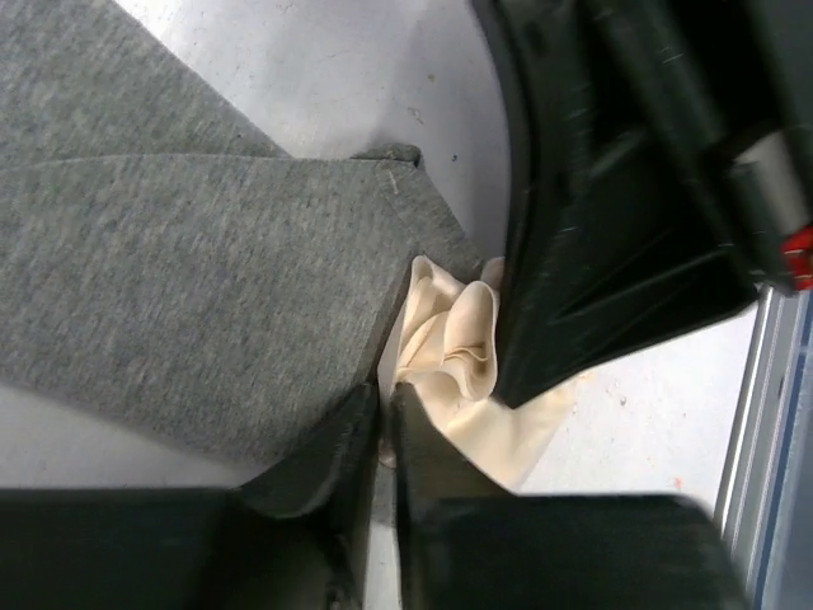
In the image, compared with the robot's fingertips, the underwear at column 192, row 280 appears higher.
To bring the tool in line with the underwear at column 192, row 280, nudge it left.
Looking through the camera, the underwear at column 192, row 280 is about 0.12 metres away.
